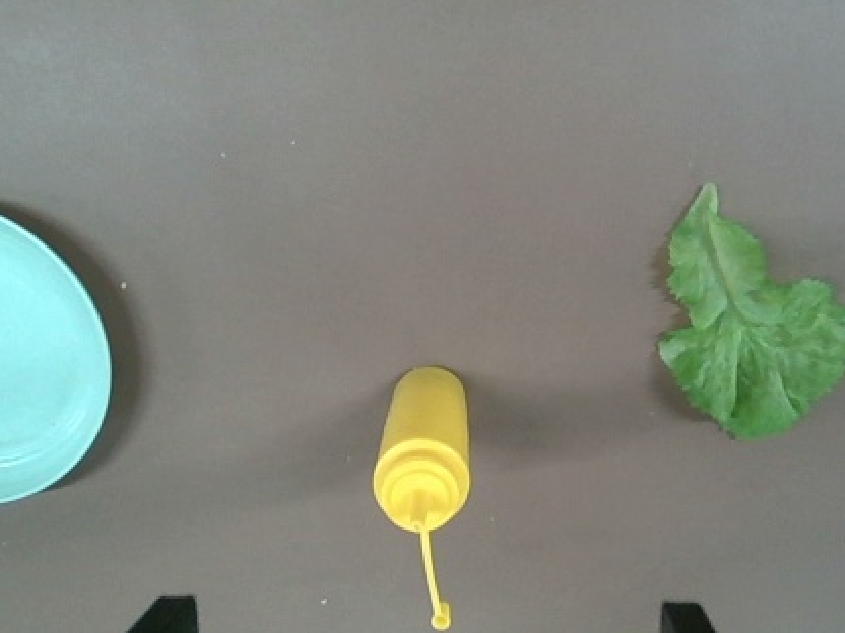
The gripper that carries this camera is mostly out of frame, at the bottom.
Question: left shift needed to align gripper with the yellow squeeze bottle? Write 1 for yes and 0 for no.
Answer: 1

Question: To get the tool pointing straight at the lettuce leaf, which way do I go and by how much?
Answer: Right 19.4 cm and up 0.9 cm

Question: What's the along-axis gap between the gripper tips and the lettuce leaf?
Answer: 34.9 cm

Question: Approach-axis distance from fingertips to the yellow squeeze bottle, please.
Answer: 21.0 cm

